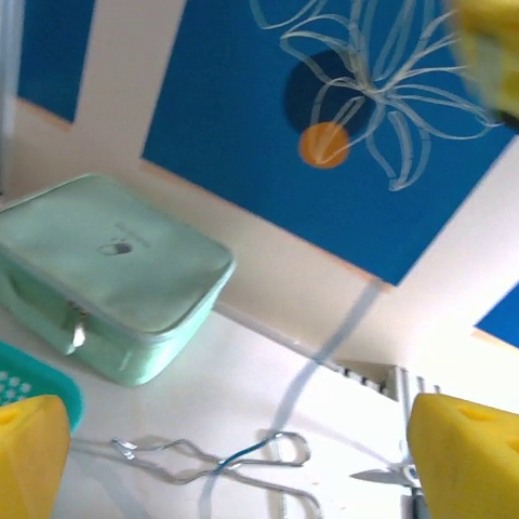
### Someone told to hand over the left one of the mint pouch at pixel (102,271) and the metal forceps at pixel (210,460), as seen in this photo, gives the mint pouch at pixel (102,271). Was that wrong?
No

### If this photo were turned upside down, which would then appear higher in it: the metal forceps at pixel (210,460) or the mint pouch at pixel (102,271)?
The metal forceps

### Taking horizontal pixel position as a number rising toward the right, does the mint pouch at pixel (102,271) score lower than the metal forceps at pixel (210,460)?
Yes

